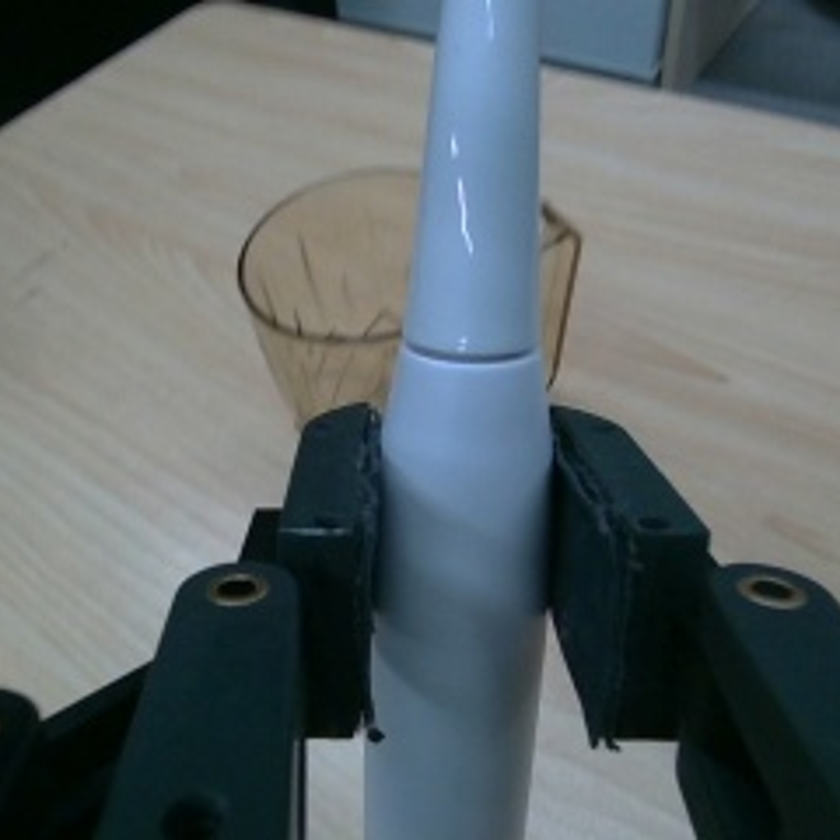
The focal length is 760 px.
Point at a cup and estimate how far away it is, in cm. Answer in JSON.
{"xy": [327, 250], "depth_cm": 25.9}
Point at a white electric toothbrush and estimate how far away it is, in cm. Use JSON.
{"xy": [467, 432], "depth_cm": 8.5}
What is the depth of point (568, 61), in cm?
147.3
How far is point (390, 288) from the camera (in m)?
0.28
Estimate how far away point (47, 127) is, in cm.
51.0
